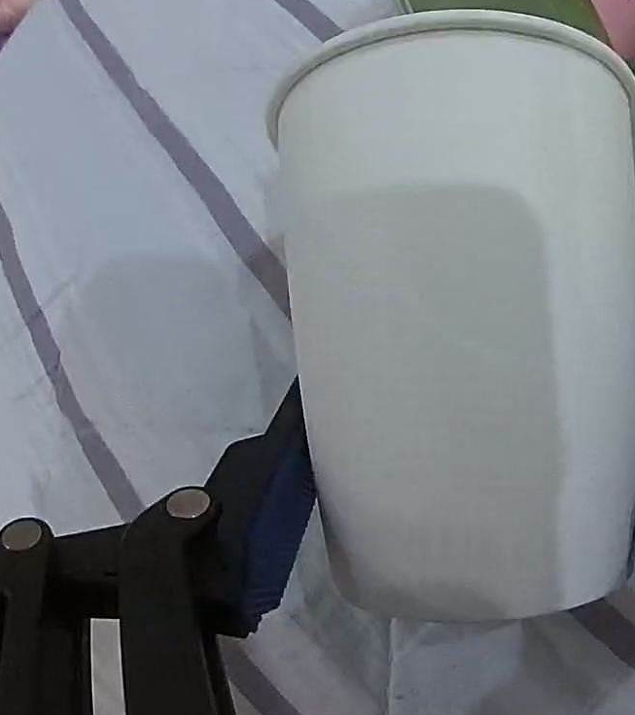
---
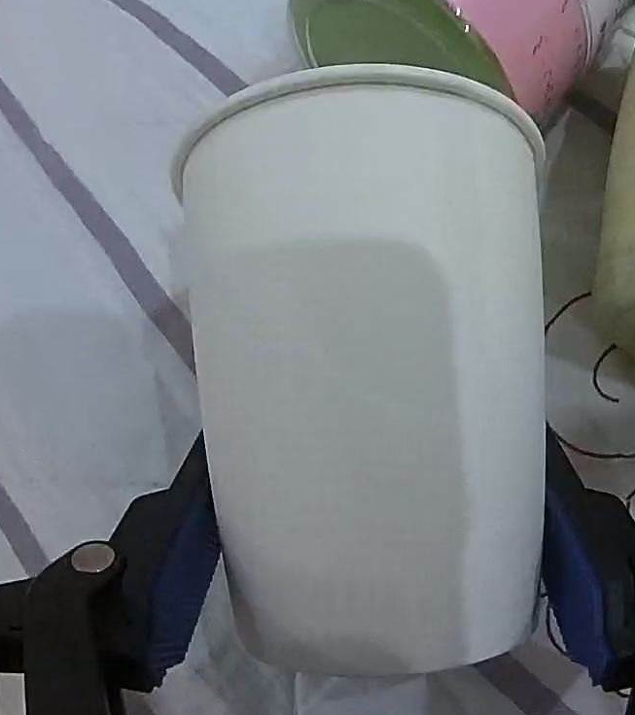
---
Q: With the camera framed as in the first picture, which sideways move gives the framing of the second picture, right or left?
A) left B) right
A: B
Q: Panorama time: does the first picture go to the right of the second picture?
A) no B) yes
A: A
